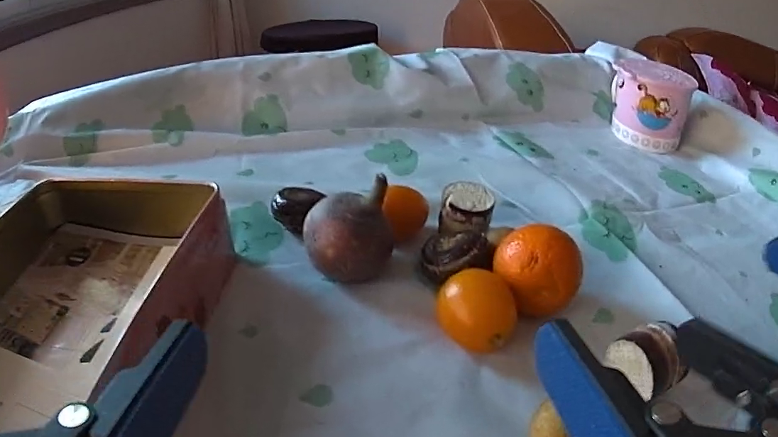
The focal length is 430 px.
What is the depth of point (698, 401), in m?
0.145
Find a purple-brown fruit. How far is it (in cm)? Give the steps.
Position in the image: (348, 239)
Edge pixels: (343, 192), (353, 282)
Span in pixels = √((353 − 343)² + (282 − 192)²) = 91 px
Real span ≈ 4.6 cm
Depth = focal length × real span / span in pixels = 430 × 4.6 / 91 = 21.7 cm
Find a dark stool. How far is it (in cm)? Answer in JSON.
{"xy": [304, 34], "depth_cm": 197.0}
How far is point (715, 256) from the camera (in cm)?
23.8
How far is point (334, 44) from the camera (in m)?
1.971
